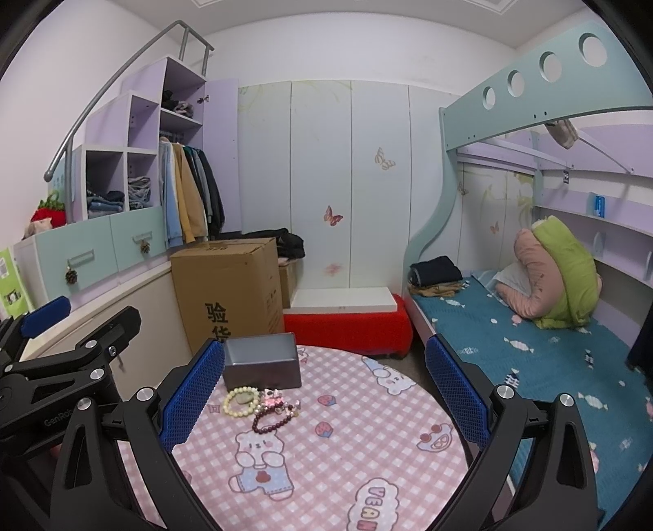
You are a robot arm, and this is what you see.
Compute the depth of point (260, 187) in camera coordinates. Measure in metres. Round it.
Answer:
1.62 metres
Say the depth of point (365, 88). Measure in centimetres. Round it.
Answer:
138 centimetres
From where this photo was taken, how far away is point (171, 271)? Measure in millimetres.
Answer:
1062 millimetres
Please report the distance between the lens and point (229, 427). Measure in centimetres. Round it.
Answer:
34 centimetres
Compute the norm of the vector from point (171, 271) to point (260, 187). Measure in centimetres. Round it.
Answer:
86 centimetres
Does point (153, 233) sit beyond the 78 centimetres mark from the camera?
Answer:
yes
